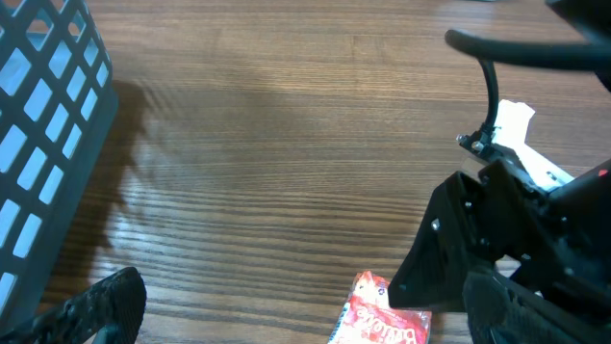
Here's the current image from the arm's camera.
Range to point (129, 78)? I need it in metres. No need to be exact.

0.34

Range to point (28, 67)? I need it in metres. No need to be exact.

0.19

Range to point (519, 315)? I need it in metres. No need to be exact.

0.07

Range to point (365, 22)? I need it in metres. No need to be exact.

0.41

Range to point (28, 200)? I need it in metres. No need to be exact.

0.20

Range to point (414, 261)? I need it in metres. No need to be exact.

0.18

